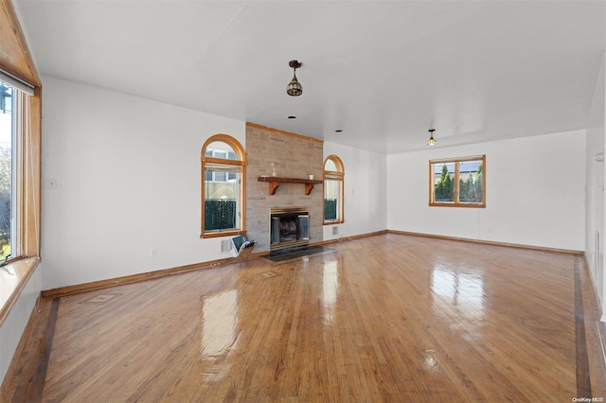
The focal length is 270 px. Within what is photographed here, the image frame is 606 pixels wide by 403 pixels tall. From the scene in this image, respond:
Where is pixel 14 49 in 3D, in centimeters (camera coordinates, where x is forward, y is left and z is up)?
(230, 246, 130)

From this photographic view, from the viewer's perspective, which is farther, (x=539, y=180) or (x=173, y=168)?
(x=539, y=180)

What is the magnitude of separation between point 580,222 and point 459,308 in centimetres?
488

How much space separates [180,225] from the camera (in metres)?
4.38

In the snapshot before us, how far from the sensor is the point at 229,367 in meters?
1.94

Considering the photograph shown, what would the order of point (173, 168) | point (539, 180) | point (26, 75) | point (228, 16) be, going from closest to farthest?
point (228, 16), point (26, 75), point (173, 168), point (539, 180)

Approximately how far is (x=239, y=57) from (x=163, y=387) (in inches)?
114

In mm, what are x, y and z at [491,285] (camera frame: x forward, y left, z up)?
(3740, -2616, -1161)

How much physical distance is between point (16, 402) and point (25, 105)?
2.95 meters

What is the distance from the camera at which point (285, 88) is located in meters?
3.58

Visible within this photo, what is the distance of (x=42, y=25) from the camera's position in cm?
229

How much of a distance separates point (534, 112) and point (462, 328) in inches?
162

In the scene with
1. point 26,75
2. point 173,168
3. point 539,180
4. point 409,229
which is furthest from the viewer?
point 409,229

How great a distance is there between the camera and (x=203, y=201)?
468cm

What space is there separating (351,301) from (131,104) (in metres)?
4.02

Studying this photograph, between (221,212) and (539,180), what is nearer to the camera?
(221,212)

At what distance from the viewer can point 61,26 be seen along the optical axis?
2.31m

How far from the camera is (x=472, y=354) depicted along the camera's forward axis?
6.91 feet

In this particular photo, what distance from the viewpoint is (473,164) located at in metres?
7.15

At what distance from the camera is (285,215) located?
19.6ft

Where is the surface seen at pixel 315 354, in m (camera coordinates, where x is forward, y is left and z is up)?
(2.11, -0.10, -1.19)

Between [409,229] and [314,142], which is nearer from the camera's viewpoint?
[314,142]

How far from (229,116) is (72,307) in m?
3.53
